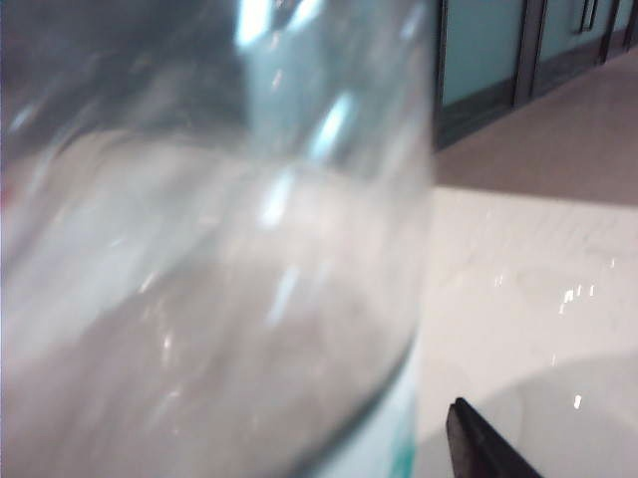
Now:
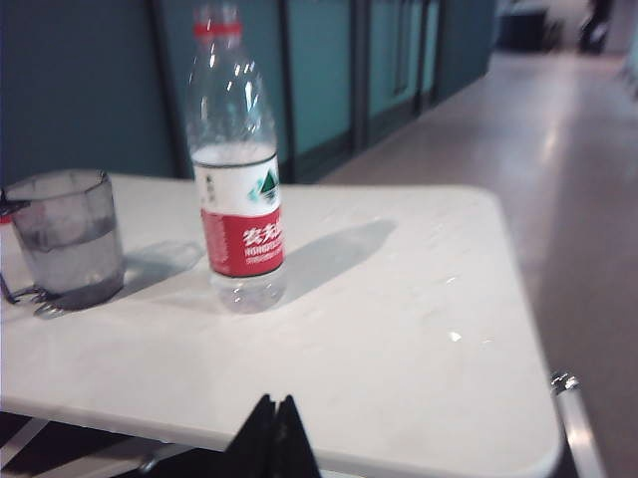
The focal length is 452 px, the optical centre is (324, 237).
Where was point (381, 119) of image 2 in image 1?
[553, 64]
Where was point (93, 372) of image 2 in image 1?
out of view
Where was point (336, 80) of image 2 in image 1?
[502, 15]
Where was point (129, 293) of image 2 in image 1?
out of view
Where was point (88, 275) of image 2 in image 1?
out of view
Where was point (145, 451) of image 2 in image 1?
out of view
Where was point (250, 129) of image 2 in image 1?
out of view
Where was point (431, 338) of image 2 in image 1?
out of view
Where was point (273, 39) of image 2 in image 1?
out of view
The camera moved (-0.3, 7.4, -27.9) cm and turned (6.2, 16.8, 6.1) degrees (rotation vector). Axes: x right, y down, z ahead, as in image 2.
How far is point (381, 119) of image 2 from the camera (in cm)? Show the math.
In image 1: (553, 64)
Lens distortion: small
Corrected for the turn = (553, 64) rotated by (-6.2, -16.8, -6.1) degrees = (385, 117)
Parallax in x = 385 − 381 = 4 px, too small to triangulate
Depth by eye ≈ 413.6 cm
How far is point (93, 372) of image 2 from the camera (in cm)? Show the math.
In image 1: out of view, so can't triangulate
Depth by eye ≈ 31.7 cm
